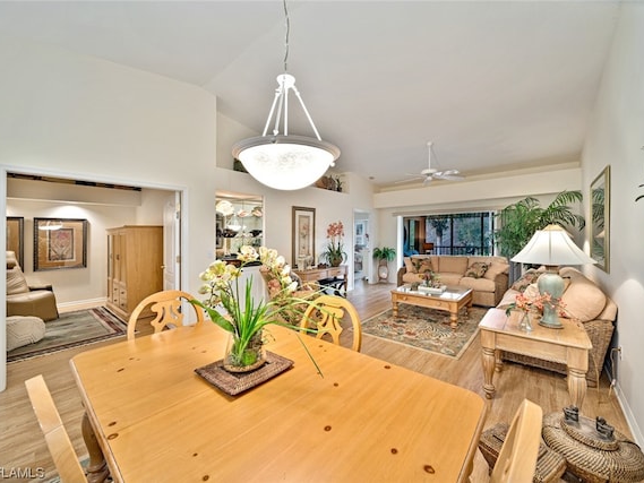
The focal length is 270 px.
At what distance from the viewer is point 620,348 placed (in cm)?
211

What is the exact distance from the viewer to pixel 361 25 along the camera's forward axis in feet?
8.63

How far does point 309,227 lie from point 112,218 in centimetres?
404

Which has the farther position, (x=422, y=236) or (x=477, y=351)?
(x=422, y=236)

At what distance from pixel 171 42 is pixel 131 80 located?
0.72 m

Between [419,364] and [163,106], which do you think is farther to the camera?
[163,106]

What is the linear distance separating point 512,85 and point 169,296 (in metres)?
4.31

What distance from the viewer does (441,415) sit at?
918 millimetres

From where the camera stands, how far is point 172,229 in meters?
3.99

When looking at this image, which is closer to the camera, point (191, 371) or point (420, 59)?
point (191, 371)

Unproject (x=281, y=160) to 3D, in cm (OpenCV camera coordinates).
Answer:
(-23, -46, 155)

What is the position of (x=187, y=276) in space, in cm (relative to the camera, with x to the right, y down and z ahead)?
(-179, 47, 373)

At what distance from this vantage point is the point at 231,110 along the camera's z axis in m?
4.43

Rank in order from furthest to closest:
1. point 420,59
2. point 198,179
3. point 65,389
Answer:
point 198,179, point 420,59, point 65,389

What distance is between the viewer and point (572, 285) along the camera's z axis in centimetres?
260

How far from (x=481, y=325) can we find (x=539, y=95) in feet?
10.6

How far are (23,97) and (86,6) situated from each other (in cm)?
104

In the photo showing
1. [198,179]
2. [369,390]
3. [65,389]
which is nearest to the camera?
[369,390]

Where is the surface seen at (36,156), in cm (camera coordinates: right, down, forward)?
(-270, -81, 270)

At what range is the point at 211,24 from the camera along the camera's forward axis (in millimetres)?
2734

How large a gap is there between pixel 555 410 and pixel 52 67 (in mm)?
5378

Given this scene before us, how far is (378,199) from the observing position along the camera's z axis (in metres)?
7.49

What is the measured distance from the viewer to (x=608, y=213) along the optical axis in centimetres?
263
